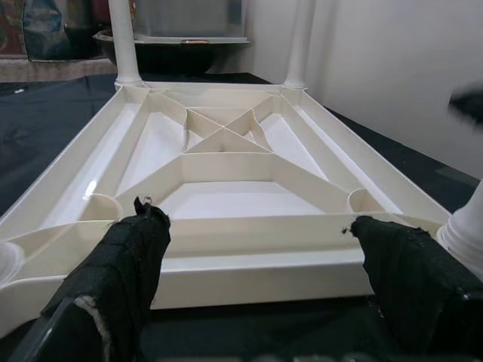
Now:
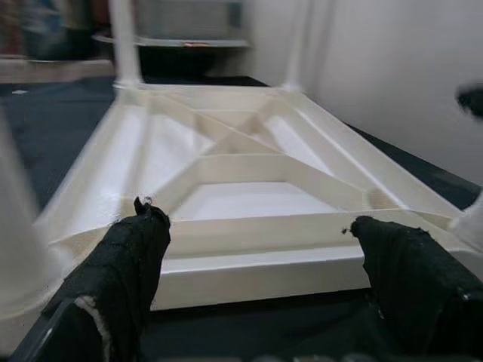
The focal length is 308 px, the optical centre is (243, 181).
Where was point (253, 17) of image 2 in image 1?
[253, 14]
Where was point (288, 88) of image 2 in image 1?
[289, 85]
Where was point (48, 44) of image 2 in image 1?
[50, 43]
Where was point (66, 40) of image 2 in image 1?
[68, 40]
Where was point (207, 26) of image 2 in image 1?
[206, 23]
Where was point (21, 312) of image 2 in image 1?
out of view
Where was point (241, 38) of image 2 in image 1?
[242, 34]
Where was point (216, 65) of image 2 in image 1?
[216, 63]
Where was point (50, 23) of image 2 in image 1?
[51, 23]
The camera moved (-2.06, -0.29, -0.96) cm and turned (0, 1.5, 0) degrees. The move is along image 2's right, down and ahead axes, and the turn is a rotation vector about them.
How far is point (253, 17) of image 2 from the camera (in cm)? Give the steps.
Same point in image 1: (253, 14)
Lens distortion: small
Without the rotation = (253, 14) rotated by (0, -1.5, 0) degrees = (245, 14)
Shift in x = 245 - 253 = -8 px, too small to triangulate
Depth ≈ 79.1 cm
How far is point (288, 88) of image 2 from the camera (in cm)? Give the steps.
Same point in image 1: (289, 85)
Lens distortion: small
Without the rotation = (289, 85) rotated by (0, -1.5, 0) degrees = (281, 85)
Shift in x = 281 - 288 = -7 px, too small to triangulate
Depth ≈ 61.5 cm
